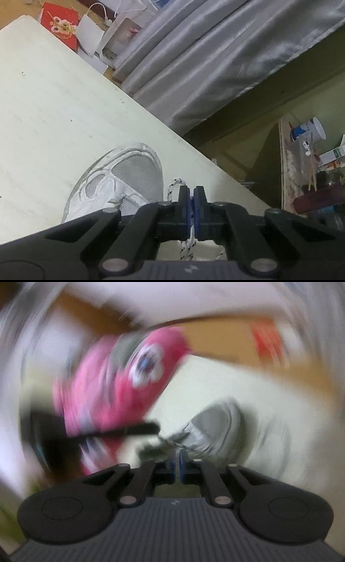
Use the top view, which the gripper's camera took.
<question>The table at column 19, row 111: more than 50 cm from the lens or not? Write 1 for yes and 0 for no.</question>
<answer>0</answer>
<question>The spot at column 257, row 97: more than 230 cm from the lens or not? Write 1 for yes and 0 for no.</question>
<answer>0</answer>
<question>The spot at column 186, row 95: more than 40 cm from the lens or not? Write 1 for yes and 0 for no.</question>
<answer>1</answer>
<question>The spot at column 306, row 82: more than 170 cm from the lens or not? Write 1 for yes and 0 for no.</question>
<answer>0</answer>
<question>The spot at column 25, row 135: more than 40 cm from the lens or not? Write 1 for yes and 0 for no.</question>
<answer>0</answer>
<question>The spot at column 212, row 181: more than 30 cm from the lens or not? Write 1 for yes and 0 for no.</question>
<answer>1</answer>
